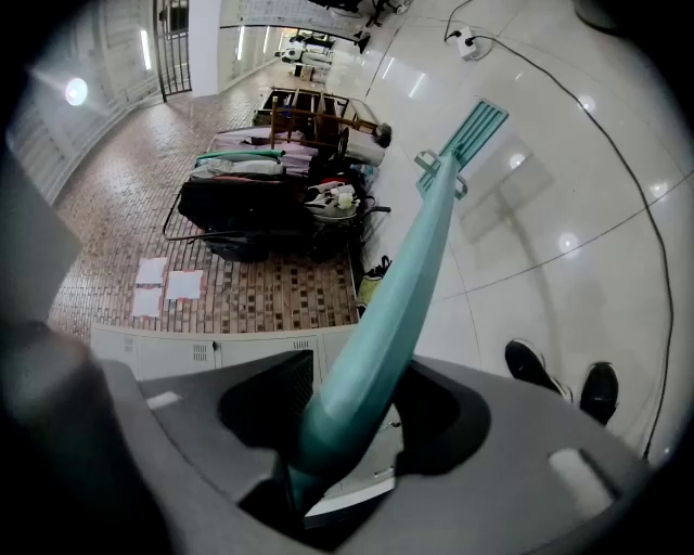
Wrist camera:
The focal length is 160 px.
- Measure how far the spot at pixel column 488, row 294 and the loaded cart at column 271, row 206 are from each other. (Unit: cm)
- 111.7 cm
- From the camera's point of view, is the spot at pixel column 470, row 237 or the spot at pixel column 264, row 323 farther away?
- The spot at pixel column 264, row 323
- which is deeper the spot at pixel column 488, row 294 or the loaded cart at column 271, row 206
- The loaded cart at column 271, row 206
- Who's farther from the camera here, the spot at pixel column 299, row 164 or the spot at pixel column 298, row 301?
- The spot at pixel column 299, row 164
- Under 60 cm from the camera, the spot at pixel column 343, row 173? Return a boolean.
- False
